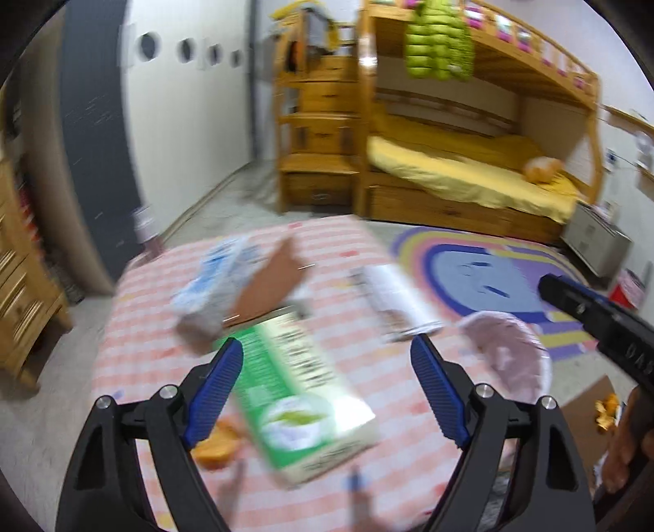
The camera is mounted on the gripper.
farther target (the blue-white box at (208, 282), the green carton at (302, 392)) = blue-white box
camera depth of the pink checked table at (163, 360) (centimeters) = 22.6
the white wrapper at (397, 303) camera range (centimeters) = 28.7
the blue-white box at (208, 282) to the pink checked table at (163, 360) straight line (centimeters) = 10.6
true distance the white wrapper at (397, 303) to pixel (464, 349) (centimeters) = 10.1
depth reading for the brown card at (265, 290) (centimeters) = 26.6
nearest to cam (pixel (413, 269)|pixel (264, 373)) = pixel (264, 373)
